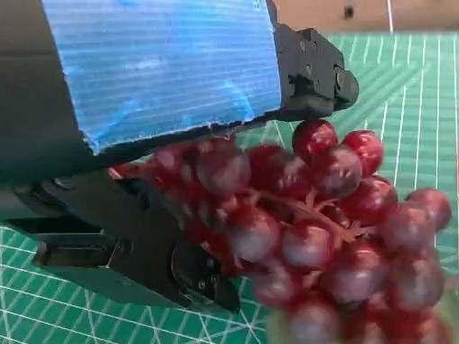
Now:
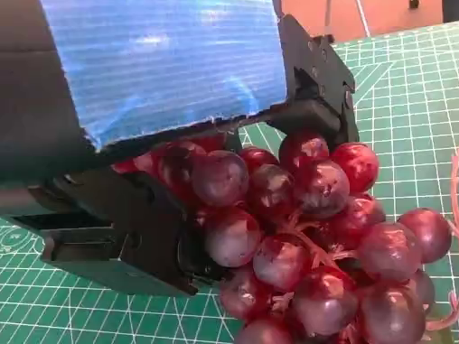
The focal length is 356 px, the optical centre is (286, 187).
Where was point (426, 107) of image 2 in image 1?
[454, 115]
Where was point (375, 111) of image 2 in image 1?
[404, 110]
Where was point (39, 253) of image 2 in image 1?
hidden
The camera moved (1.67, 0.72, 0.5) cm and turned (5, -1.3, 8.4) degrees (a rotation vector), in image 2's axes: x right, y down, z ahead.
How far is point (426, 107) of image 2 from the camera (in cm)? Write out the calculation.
In image 1: (454, 115)
Lens distortion: small
Without the rotation = (454, 115) rotated by (-5, 1.3, -8.4) degrees = (451, 122)
Disparity in x = 451 - 426 = 25 px
Pixels from centre = 451 - 286 = 165 px
Depth = (focal length * move right - pixels from centre * move ahead) / disparity = (356 * 1.67 - 165 * 0.5) / 25 = (594.52 - 82.5) / 25 = 512.02 / 25 = 20.5 cm
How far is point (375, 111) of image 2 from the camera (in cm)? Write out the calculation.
In image 1: (404, 110)
Lens distortion: small
Without the rotation = (404, 110) rotated by (-5, 1.3, -8.4) degrees = (401, 125)
Disparity in x = 401 - 375 = 26 px
Pixels from centre = 401 - 286 = 115 px
Depth = (focal length * move right - pixels from centre * move ahead) / disparity = (356 * 1.67 - 115 * 0.5) / 26 = (594.52 - 57.5) / 26 = 537.02 / 26 = 20.7 cm
